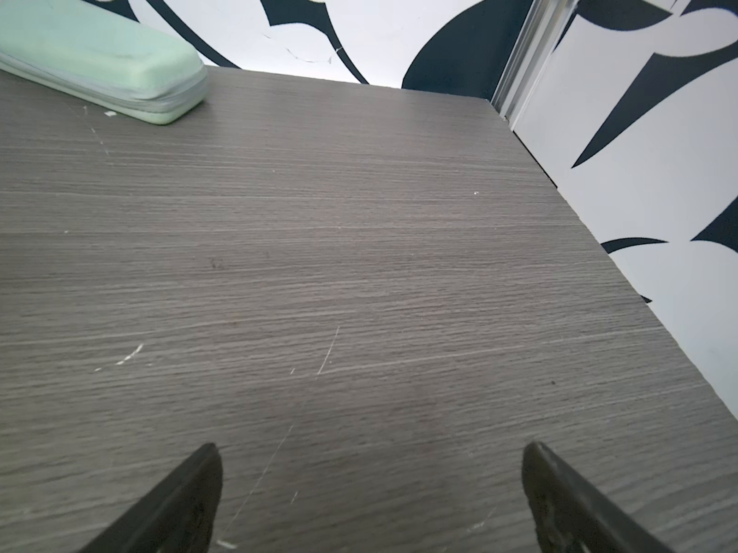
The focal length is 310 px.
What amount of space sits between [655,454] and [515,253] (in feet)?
0.44

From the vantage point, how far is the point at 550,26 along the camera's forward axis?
35.8 centimetres

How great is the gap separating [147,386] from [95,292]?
0.06 m

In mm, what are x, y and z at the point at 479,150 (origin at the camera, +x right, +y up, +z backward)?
(117, 125, -325)

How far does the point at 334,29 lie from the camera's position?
357mm

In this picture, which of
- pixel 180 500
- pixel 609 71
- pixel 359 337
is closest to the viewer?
pixel 180 500

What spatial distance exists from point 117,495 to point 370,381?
103 millimetres

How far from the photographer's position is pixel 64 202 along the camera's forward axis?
19.2cm

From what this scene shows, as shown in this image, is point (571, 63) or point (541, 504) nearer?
point (541, 504)

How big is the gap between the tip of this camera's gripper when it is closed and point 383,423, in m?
0.05

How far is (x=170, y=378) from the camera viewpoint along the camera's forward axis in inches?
5.55

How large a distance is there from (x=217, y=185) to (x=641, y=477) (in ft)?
0.97

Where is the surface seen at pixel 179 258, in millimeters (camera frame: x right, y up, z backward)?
(-107, 10, -180)

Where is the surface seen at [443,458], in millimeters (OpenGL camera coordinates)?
(33, -77, -139)

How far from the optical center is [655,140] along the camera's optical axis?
0.880 ft

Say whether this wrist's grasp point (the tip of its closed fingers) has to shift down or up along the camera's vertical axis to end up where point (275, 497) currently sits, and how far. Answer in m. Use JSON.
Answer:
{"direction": "down", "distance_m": 0.030}

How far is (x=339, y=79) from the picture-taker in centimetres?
39.2

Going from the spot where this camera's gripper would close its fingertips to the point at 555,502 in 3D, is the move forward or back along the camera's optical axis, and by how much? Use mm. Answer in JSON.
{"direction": "back", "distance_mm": 17}

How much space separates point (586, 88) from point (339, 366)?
1.264 ft

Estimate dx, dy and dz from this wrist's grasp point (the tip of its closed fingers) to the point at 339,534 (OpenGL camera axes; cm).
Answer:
(-1.3, -4.1, -2.3)

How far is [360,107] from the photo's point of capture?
0.34m

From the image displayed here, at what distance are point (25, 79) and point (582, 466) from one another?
0.47 metres

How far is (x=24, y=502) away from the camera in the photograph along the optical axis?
0.11 metres

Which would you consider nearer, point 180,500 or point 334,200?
point 180,500

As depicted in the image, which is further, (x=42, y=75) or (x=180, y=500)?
(x=42, y=75)

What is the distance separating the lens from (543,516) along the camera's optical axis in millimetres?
84

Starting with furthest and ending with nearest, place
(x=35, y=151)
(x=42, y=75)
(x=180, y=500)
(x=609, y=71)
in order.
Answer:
(x=609, y=71) > (x=42, y=75) > (x=35, y=151) > (x=180, y=500)
